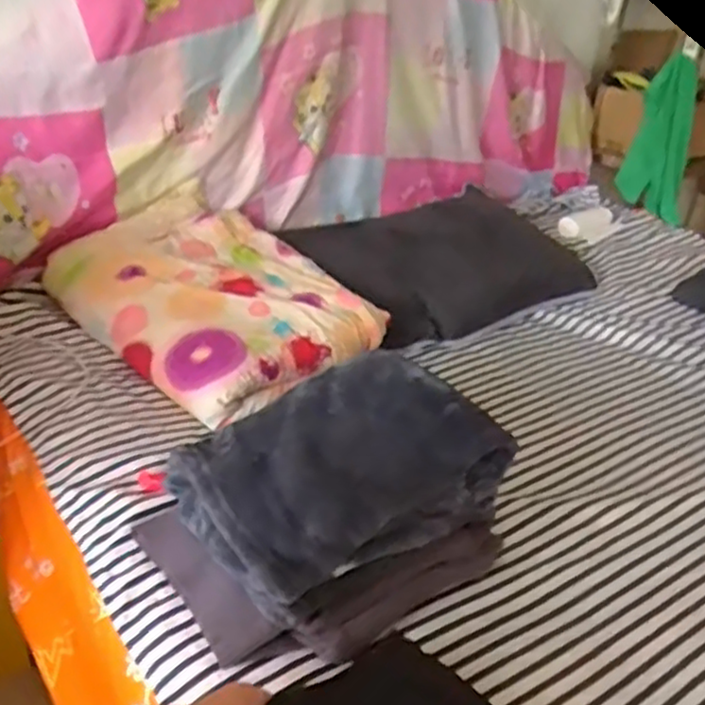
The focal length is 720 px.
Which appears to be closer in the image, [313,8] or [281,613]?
[281,613]

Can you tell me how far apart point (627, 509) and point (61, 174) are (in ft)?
3.21

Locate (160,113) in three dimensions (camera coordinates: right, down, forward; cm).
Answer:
(-32.2, -39.9, 121.3)

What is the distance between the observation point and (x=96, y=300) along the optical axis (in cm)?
111.2

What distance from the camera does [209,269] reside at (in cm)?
115.3

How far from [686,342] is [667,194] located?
24.15 inches

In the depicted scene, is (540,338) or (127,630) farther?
(540,338)

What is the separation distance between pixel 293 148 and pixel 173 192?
245 millimetres

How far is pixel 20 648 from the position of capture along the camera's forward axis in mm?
1017

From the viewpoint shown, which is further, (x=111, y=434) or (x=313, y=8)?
(x=313, y=8)

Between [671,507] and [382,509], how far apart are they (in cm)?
49.4

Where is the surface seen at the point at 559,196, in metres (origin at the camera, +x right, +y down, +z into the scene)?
(0.512, -0.386, 1.810)

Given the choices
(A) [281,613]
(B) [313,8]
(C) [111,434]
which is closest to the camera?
(A) [281,613]

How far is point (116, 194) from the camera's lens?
1227mm

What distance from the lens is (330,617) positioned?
2.266ft

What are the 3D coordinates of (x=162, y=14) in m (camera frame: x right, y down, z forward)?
(-0.304, -0.539, 1.160)

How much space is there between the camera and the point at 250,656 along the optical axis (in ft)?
2.21

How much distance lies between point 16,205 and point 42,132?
0.398 feet

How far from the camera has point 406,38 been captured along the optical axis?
1.44 m

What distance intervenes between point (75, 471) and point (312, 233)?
69.4 cm

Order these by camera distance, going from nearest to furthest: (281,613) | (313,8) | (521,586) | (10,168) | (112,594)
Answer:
(281,613)
(112,594)
(521,586)
(10,168)
(313,8)

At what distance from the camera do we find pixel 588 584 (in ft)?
2.76

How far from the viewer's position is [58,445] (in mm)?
926
